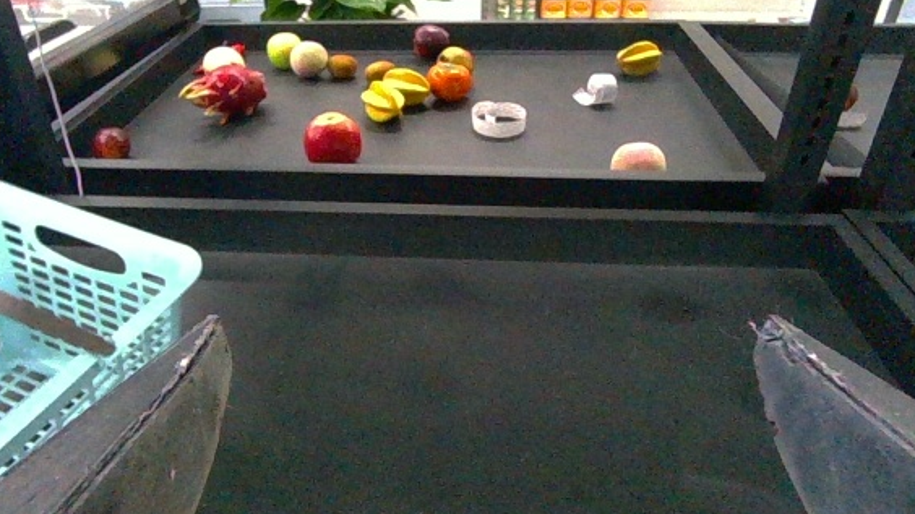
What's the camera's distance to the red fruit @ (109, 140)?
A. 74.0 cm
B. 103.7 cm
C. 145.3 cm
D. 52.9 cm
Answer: B
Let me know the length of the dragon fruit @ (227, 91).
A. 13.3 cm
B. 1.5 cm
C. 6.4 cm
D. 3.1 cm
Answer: A
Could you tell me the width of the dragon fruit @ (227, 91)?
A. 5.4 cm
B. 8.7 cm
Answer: B
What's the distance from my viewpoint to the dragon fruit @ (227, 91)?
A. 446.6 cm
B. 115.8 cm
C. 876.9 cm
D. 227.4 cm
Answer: B
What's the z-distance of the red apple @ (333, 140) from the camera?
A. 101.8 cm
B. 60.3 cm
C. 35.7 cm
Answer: A
